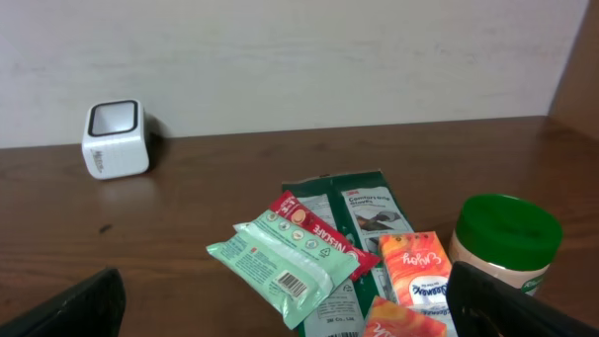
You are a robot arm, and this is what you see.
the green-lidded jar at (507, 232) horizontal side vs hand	right
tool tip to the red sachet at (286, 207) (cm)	28.8
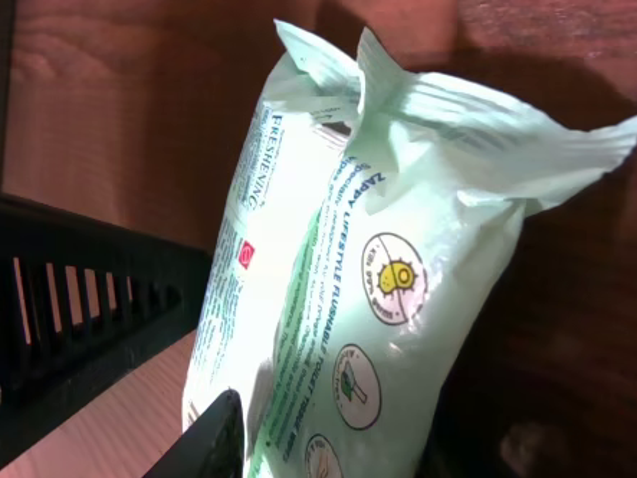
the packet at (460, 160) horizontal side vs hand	right
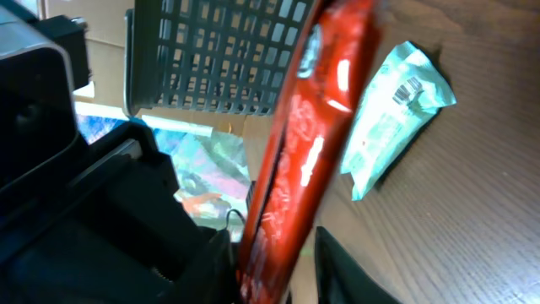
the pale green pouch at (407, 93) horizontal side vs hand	right
